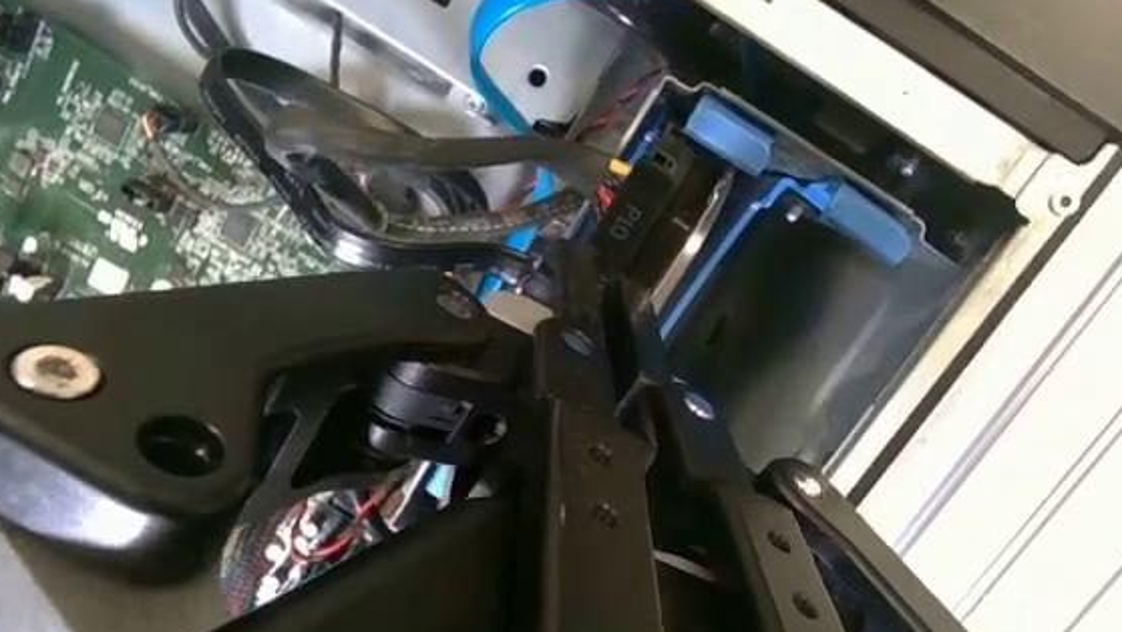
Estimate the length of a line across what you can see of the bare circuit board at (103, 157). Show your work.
Actual size ≈ 8.4 cm
Edges: (35, 264), (149, 86)
Size in the image = √((149 - 35)² + (264 - 86)²) = 211 px
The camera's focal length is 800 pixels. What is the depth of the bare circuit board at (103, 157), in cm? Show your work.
Distance = focal length · actual size / size in the image = 800 · 8.4 / 211 = 31.8 cm
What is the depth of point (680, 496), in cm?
10.7
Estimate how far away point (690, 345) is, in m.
0.310
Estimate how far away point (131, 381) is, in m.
0.073
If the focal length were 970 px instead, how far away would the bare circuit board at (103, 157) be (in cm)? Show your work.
Distance = focal length · actual size / size in the image = 970 · 8.4 / 211 = 38.6 cm
